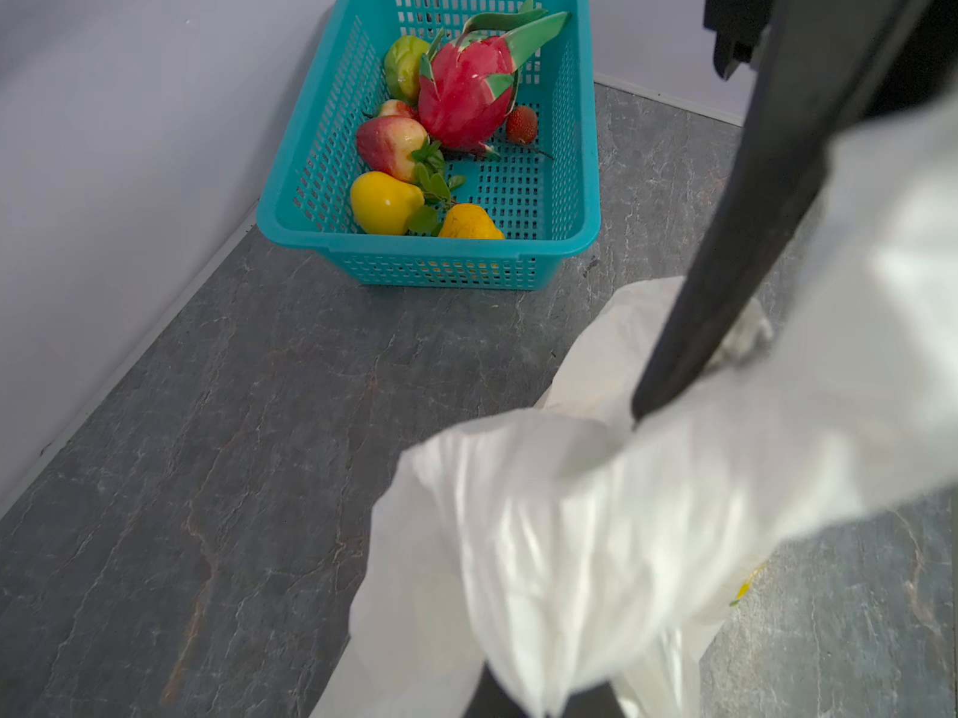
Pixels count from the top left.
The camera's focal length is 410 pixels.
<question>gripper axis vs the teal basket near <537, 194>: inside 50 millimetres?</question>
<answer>yes</answer>
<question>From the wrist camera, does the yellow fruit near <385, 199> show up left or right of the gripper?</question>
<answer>left</answer>
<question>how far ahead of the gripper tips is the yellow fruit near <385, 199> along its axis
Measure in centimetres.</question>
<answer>34.6 centimetres</answer>
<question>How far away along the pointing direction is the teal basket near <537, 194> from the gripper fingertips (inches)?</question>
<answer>16.6 inches</answer>
